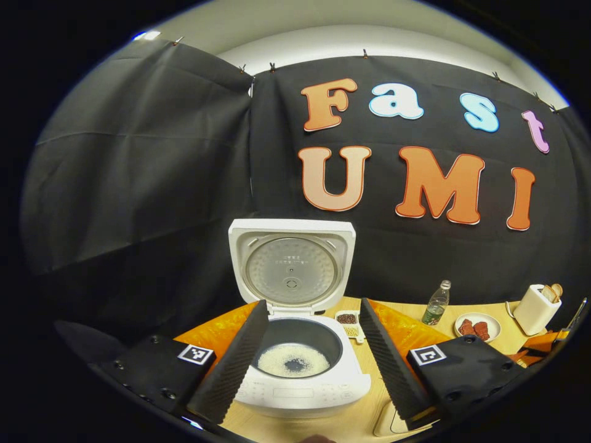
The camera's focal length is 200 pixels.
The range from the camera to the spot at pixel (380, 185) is 71 cm.
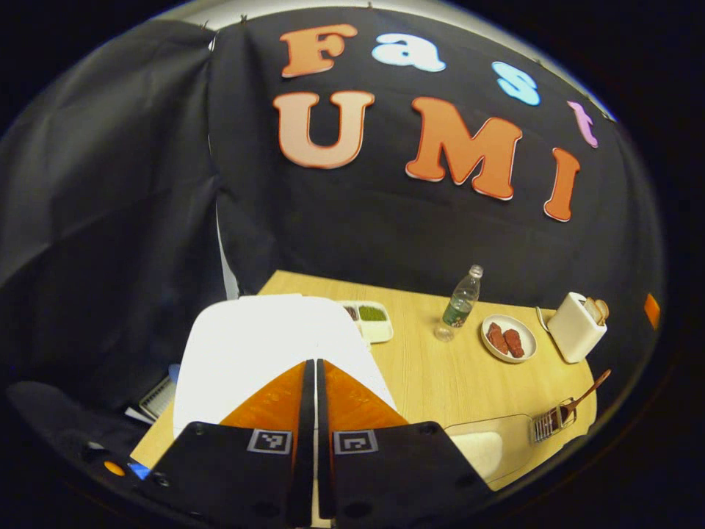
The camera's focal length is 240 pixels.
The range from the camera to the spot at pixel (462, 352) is 52 cm.
